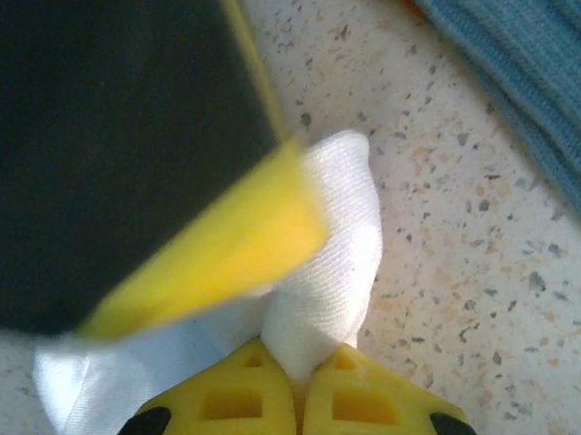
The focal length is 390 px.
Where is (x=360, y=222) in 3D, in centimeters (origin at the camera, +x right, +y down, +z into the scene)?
(1.5, 0.1, 8.3)

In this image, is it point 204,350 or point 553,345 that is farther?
point 204,350

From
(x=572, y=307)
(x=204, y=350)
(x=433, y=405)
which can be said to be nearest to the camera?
(x=433, y=405)

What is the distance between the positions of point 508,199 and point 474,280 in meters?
0.02

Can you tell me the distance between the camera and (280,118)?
0.377ft

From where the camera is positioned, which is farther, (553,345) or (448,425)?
(553,345)

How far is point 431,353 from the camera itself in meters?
0.10

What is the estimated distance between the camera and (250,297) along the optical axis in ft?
0.28

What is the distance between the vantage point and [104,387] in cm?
11.8

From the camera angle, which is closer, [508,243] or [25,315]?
[25,315]

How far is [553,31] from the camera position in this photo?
73 millimetres

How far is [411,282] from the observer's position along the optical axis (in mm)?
100

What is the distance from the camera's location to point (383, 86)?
3.94 inches

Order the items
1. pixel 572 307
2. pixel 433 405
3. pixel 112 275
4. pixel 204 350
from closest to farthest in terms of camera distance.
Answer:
pixel 112 275 → pixel 433 405 → pixel 572 307 → pixel 204 350

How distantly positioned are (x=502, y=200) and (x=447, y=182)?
0.042 ft

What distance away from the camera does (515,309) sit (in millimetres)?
89

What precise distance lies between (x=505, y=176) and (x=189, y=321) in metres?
0.09

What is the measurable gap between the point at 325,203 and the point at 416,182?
30 mm

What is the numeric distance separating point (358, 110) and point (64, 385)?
12.3 cm

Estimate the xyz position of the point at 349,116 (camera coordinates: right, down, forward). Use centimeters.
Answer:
(1.6, -2.7, 10.5)

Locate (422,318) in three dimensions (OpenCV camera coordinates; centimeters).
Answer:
(3.4, 2.6, 9.9)

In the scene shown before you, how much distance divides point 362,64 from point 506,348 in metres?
0.08

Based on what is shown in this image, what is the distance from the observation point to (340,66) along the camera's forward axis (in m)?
0.10
